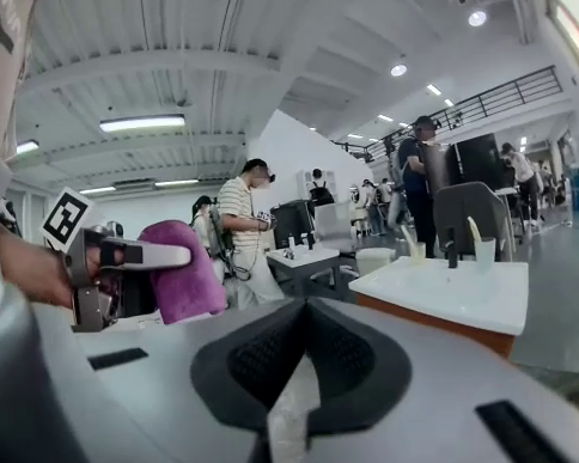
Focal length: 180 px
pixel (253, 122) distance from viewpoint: 2.62 m
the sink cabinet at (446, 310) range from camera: 0.37 m
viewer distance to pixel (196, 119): 2.48 m
